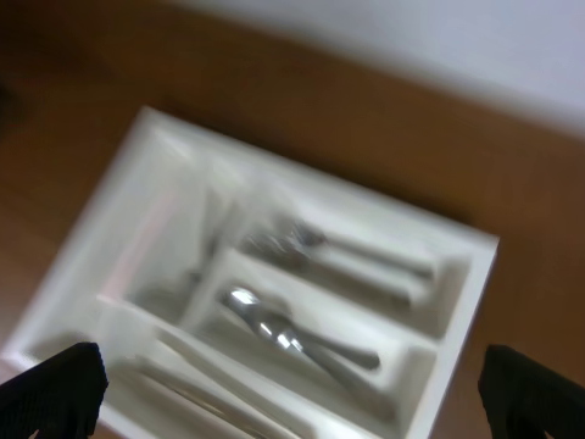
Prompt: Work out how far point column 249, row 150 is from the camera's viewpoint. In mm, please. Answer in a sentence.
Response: Measured from the camera, point column 249, row 150 is 466 mm away.

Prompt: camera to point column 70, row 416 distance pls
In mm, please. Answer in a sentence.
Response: The camera is separated from point column 70, row 416 by 82 mm.

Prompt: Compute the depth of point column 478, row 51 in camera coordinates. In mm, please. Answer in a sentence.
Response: The camera is separated from point column 478, row 51 by 448 mm.

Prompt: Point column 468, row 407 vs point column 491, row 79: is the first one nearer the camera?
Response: yep

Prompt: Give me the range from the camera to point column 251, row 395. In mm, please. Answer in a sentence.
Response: The distance from the camera to point column 251, row 395 is 427 mm.

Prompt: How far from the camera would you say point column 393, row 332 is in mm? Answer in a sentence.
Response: The camera sees point column 393, row 332 at a depth of 394 mm.

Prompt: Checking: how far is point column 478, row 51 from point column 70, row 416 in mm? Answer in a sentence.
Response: Measured point to point, point column 478, row 51 and point column 70, row 416 are 504 mm apart.

